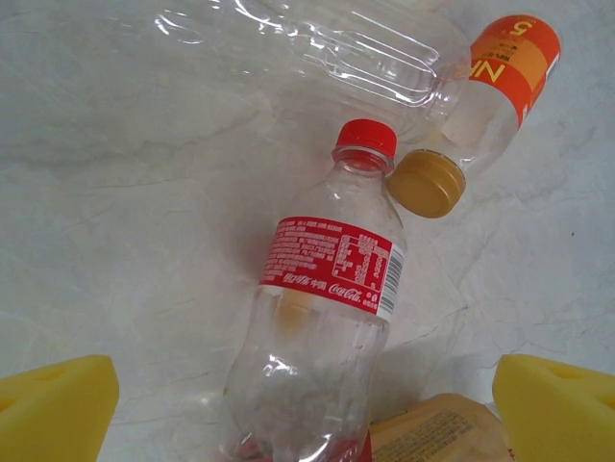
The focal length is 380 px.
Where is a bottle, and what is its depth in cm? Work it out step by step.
Position in the image: (298, 382)
Edges: (261, 282), (391, 311)
Span in pixels = √((391 - 261)² + (311 - 282)²) = 133 px
Physical span ≈ 5.6 cm
Depth = focal length × physical span / span in pixels = 380 × 5.6 / 133 = 16.0 cm
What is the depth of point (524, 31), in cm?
24.1
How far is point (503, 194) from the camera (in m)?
0.308
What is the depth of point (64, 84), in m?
0.155
